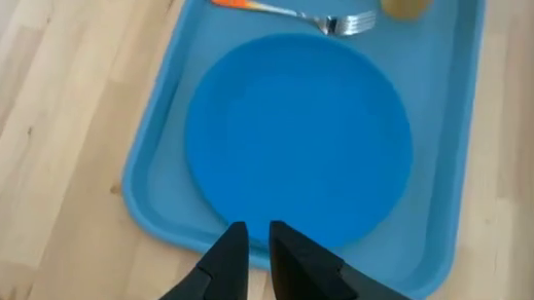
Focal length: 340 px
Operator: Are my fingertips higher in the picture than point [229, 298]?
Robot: Yes.
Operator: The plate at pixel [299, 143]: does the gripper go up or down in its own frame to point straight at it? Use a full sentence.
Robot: In gripper coordinates, pointing straight at the plate at pixel [299, 143] requires the gripper to move down.
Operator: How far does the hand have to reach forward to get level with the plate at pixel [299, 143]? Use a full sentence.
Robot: Along the gripper's pointing direction, the plate at pixel [299, 143] lies ahead of the fingertips by 28 cm.
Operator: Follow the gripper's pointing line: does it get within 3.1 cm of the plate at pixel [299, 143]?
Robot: no
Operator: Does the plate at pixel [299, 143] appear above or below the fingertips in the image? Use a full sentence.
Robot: The plate at pixel [299, 143] appears above the fingertips in the image.
